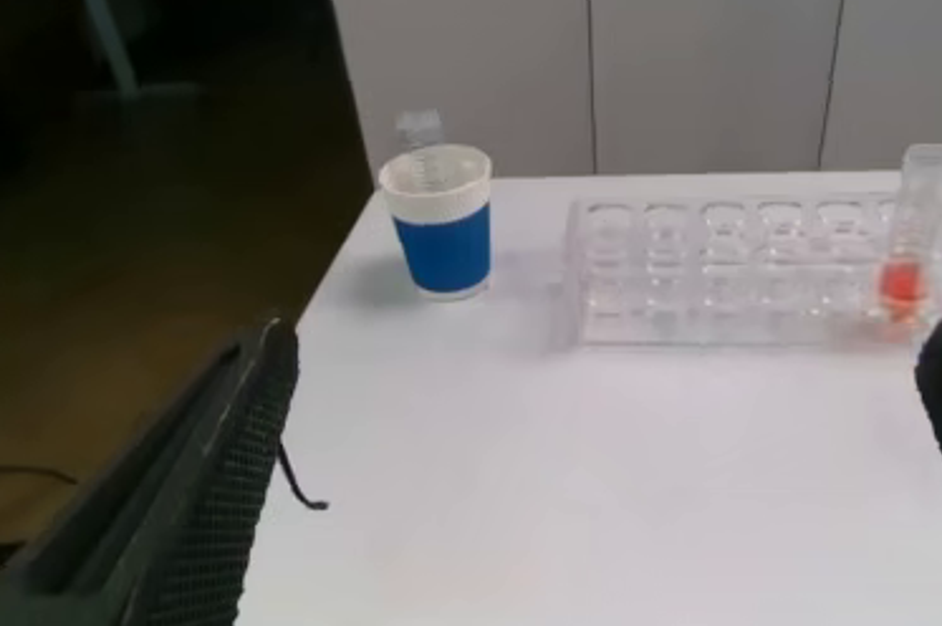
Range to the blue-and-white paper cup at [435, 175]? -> 57.9 centimeters
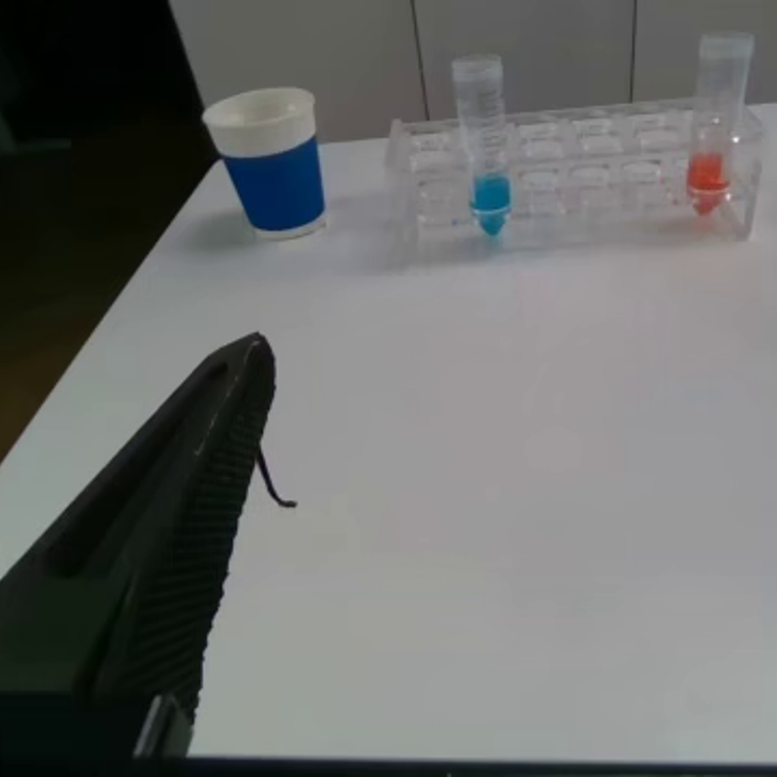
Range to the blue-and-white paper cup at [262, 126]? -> 46.6 centimeters
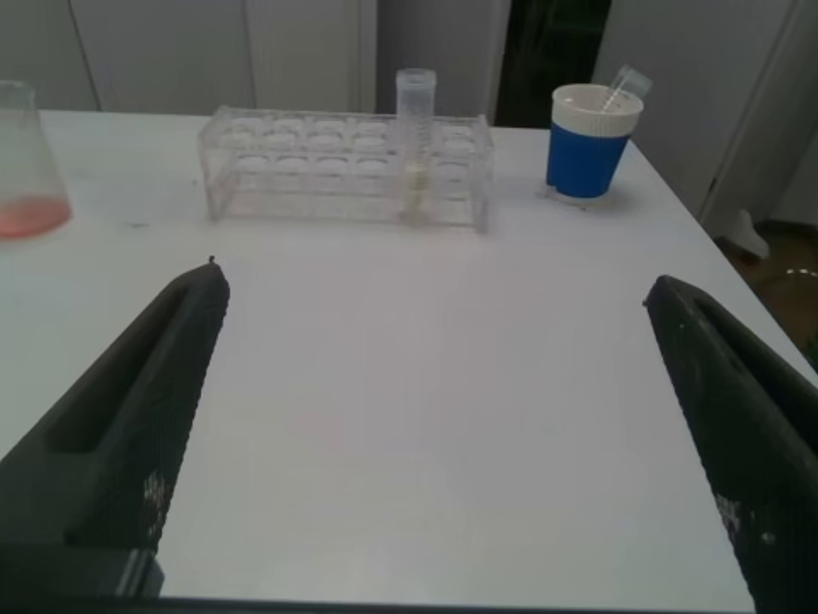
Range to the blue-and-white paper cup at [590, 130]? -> 47.1 centimeters
